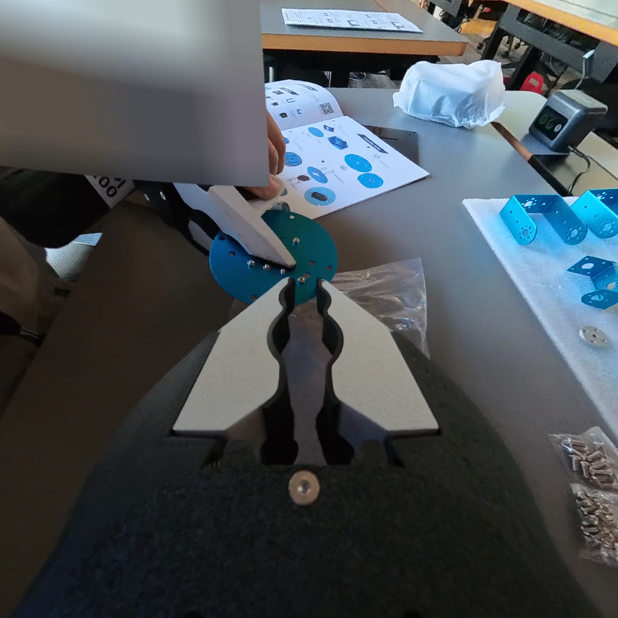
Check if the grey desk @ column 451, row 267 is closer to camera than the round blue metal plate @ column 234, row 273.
Nope.

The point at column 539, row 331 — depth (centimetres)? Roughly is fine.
24 centimetres, roughly.

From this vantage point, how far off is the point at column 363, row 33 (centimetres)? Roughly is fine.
It's about 79 centimetres away.

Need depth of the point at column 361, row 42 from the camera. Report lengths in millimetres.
Depth: 768 millimetres.

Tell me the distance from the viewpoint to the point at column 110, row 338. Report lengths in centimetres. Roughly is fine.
The depth is 22 centimetres.

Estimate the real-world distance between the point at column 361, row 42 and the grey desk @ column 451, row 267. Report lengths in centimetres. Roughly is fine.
About 89 centimetres, straight-line.

